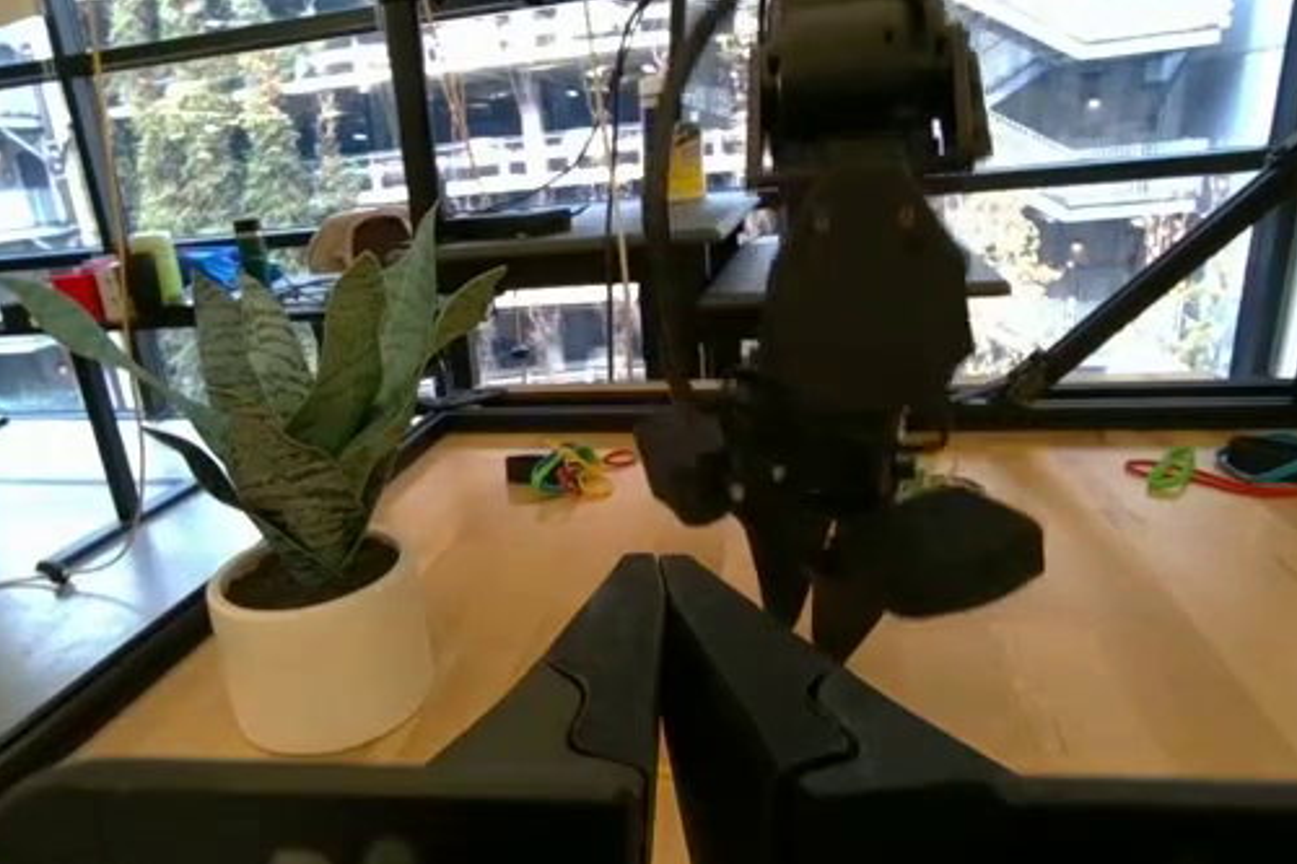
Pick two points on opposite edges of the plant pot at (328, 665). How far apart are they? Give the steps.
Physical size ≈ 9.4 cm
Opposite edges: (220, 659), (426, 629)
Size in pixels = √((426 − 220)² + (659 − 629)²) = 208 px
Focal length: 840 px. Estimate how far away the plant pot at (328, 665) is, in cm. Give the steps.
Distance from the camera = focal length × physical size / size in pixels = 840 × 9.4 / 208 = 38.0 cm
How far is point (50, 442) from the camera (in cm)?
418.3
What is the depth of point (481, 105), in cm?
237.5
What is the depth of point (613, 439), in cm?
76.4
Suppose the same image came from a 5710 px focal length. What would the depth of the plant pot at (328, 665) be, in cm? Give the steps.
Distance from the camera = focal length × physical size / size in pixels = 5710 × 9.4 / 208 = 258.0 cm
